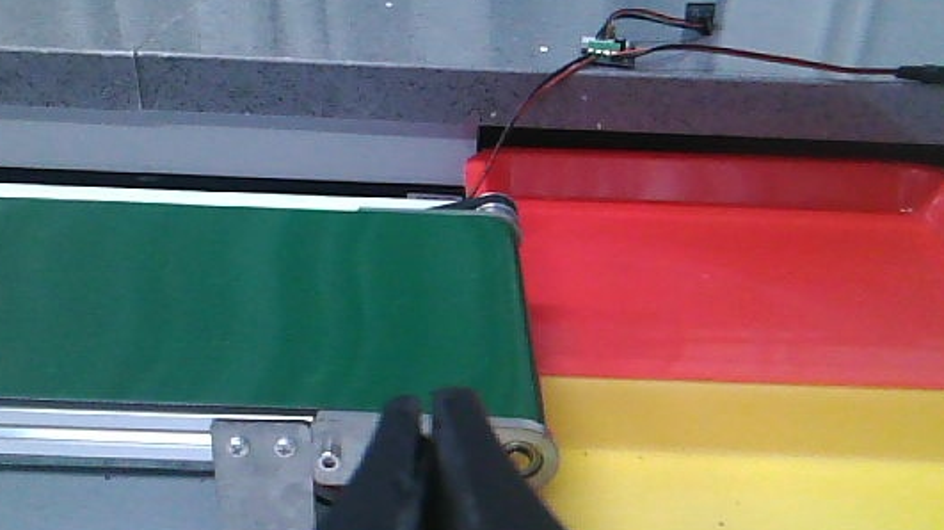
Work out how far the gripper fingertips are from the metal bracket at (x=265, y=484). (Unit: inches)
8

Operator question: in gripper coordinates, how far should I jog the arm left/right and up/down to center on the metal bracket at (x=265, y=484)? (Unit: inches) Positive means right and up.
[-2, -5]

